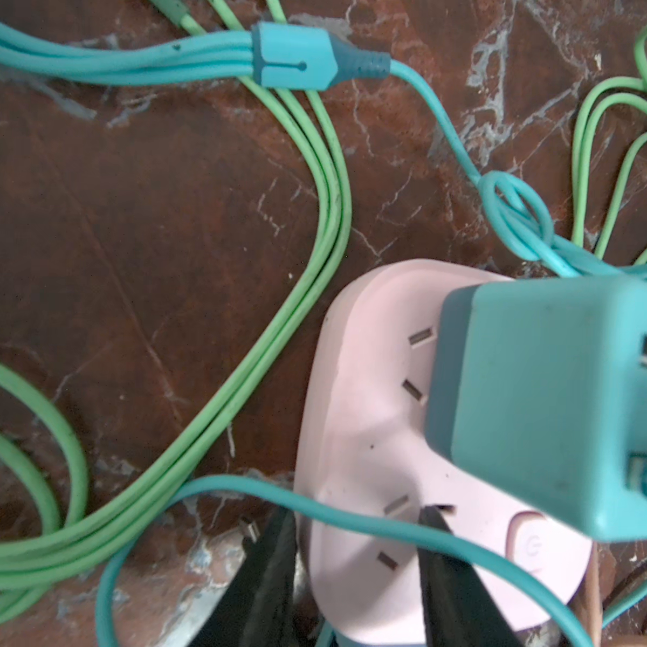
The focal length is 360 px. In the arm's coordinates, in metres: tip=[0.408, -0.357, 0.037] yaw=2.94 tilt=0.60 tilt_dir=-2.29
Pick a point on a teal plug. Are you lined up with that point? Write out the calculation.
Teal plug: at (559, 403)
Spot straight below the gripper: (353, 531)
Gap right in the image ≈ 0.021 m
Gap up in the image ≈ 0.037 m
Image right, in the arm's axes = (cos(yaw), sin(yaw)) = (cos(2.94), sin(2.94)) = (-0.980, 0.200)
Image up, in the arm's axes = (-sin(yaw), cos(yaw)) = (-0.200, -0.980)
Move = gap right × image right + gap up × image up = 0.021 × (-0.980, 0.200) + 0.037 × (-0.200, -0.980) = (-0.028, -0.032) m
Target = tip + move = (0.408, -0.357) + (-0.028, -0.032) = (0.380, -0.389) m
Length of the move = √((-0.028)² + (-0.032)²) = 0.043 m
Lined up (within 0.02 m)? 0.043 ≥ 0.02, so no
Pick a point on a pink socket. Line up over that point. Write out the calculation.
Pink socket: at (367, 426)
Spot straight below the gripper: (353, 531)
Gap right in the image ≈ 0.003 m
Gap up in the image ≈ 0.026 m
Image right, in the arm's axes = (cos(yaw), sin(yaw)) = (cos(2.94), sin(2.94)) = (-0.980, 0.200)
Image up, in the arm's axes = (-sin(yaw), cos(yaw)) = (-0.200, -0.980)
Move = gap right × image right + gap up × image up = 0.003 × (-0.980, 0.200) + 0.026 × (-0.200, -0.980) = (-0.008, -0.025) m
Target = tip + move = (0.408, -0.357) + (-0.008, -0.025) = (0.400, -0.382) m
Length of the move = √((-0.008)² + (-0.025)²) = 0.026 m
Lined up already (within 0.02 m)? 0.026 ≥ 0.02, so no
